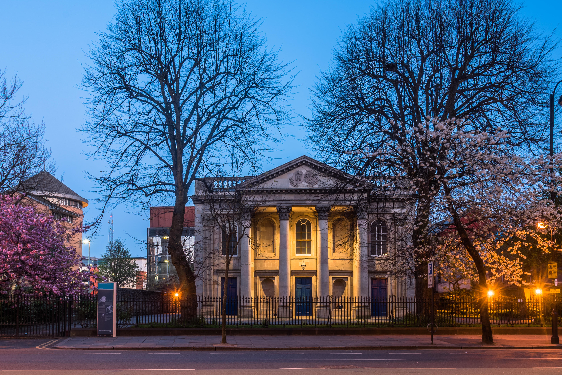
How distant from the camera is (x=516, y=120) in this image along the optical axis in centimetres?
2819

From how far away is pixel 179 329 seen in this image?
27441mm

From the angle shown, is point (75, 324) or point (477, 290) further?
point (477, 290)

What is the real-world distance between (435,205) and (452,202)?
2024 millimetres

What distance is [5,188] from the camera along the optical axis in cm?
3449

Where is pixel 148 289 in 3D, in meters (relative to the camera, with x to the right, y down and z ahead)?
(-15.86, 12.27, 75.23)

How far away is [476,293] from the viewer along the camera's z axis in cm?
3936

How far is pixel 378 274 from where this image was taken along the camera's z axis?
49.8 m

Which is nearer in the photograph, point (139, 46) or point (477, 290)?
point (139, 46)

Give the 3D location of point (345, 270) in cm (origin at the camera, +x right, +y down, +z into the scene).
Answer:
(530, 686, 5049)

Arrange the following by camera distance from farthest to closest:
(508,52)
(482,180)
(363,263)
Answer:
(363,263) → (508,52) → (482,180)

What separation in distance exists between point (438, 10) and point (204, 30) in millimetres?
12345

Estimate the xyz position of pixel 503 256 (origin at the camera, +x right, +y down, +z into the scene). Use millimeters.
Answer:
(10297, 3190, 27947)

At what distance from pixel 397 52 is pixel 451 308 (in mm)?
13181

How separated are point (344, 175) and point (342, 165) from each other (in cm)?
199

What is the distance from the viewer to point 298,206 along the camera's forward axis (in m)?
47.8

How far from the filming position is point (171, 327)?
2794 centimetres

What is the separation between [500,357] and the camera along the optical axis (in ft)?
58.9

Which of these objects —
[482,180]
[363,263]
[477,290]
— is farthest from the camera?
[363,263]

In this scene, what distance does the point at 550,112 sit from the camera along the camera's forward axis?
24148 millimetres

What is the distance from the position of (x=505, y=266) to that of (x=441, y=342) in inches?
238

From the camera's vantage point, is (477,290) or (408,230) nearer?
(408,230)

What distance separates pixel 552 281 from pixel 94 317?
31.0 m
